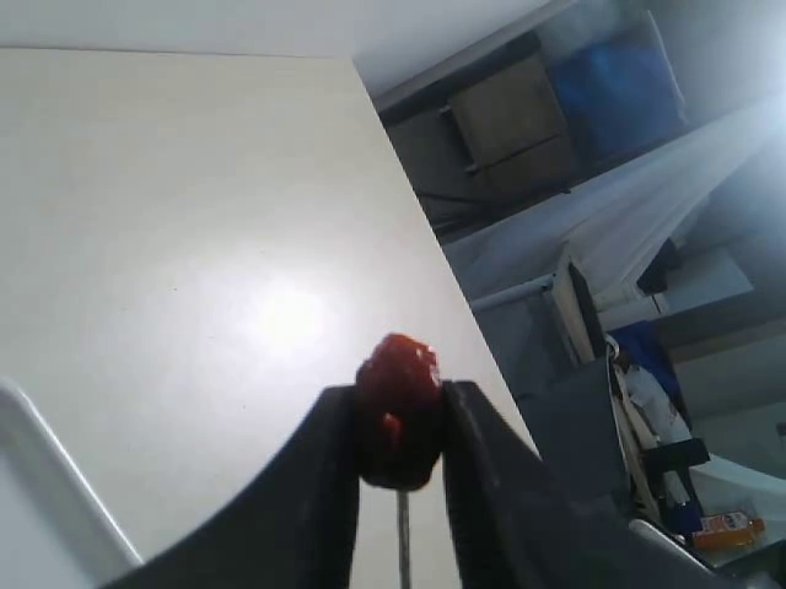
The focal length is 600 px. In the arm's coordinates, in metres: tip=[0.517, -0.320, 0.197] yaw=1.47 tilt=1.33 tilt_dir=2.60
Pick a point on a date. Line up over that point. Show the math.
Date: at (399, 390)
Going straight down, the gripper lands at: (399, 427)
Gap right in the picture ~ -0.011 m
Gap up in the picture ~ 0.001 m
Picture right, in the arm's axes = (cos(yaw), sin(yaw)) = (cos(1.47), sin(1.47)) = (0.101, 0.995)
Picture up, in the arm's axes = (-sin(yaw), cos(yaw)) = (-0.995, 0.101)
Move = gap right * picture right + gap up * picture up = -0.011 * (0.101, 0.995) + 0.001 * (-0.995, 0.101) = (-0.002, -0.011) m
Goal = tip + move = (0.517, -0.320) + (-0.002, -0.011) = (0.515, -0.331) m
Length of the move = sqrt((-0.002)**2 + (-0.011)**2) = 0.011 m
Lined up already (within 0.02 m)? 0.011 < 0.02, so yes
